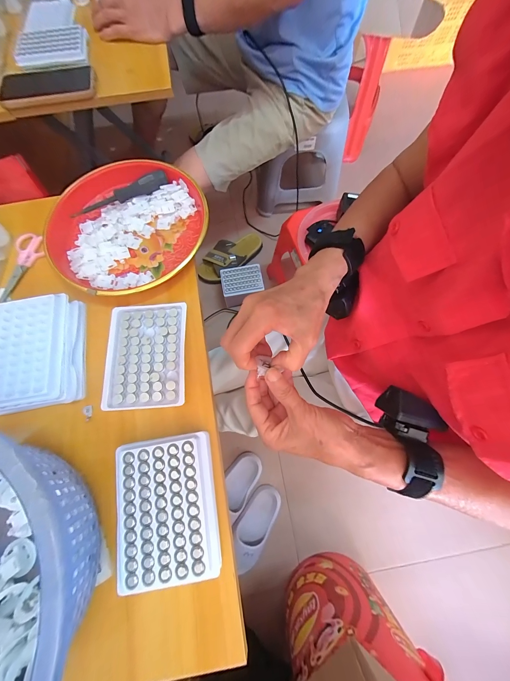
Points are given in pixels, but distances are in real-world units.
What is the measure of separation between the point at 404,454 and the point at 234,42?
2.971 ft

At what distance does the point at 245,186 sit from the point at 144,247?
0.735 m

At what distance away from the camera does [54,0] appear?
486 millimetres

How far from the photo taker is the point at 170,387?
287 millimetres

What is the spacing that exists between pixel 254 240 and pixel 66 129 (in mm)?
576

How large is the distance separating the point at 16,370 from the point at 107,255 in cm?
17.7

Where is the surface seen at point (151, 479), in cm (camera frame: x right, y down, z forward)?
(-10.5, 14.1, 24.7)

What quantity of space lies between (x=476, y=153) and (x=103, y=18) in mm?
710

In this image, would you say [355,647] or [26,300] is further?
[355,647]

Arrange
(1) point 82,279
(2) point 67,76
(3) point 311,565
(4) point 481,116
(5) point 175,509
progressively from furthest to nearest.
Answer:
(3) point 311,565
(2) point 67,76
(1) point 82,279
(5) point 175,509
(4) point 481,116

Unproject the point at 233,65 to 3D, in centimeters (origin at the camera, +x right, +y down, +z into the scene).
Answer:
(-5.7, -73.5, 65.0)

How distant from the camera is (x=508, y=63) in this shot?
15.5cm

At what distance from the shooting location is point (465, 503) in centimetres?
22.3

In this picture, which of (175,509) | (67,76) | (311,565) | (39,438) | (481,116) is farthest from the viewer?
(311,565)

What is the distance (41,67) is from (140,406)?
639 mm

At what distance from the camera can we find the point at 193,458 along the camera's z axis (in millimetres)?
252

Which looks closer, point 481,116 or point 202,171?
point 481,116

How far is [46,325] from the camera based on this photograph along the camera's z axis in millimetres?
287

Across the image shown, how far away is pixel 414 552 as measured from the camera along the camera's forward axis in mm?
665

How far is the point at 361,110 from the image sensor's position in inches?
35.27

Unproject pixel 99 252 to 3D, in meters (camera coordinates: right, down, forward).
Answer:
(-0.216, -0.121, 0.337)

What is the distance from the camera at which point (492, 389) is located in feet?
0.580

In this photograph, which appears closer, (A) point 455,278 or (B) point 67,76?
(A) point 455,278
